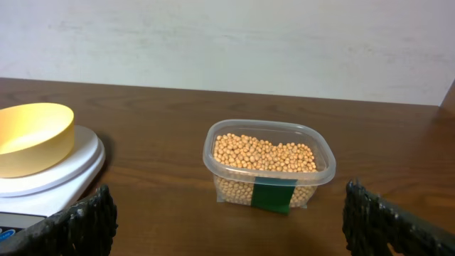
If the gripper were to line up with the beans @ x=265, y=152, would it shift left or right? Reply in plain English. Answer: For the beans @ x=265, y=152, it's right.
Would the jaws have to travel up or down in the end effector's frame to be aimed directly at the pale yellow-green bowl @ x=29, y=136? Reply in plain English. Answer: Shift down.
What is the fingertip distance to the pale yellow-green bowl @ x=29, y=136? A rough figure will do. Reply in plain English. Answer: 36 cm.
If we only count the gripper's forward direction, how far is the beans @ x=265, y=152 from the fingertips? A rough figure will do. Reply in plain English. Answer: Looks like 19 cm.
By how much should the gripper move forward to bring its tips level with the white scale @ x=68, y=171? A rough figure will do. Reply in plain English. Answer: 17 cm more.
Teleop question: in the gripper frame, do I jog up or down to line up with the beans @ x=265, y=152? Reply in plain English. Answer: It's down in the gripper's frame.
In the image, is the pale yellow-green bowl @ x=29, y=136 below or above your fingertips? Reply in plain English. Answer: In the image, the pale yellow-green bowl @ x=29, y=136 is above the fingertips.
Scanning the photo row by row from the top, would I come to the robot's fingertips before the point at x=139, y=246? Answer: Yes.
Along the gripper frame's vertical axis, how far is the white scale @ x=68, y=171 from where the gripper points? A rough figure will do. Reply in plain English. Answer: You'd move 10 cm down.
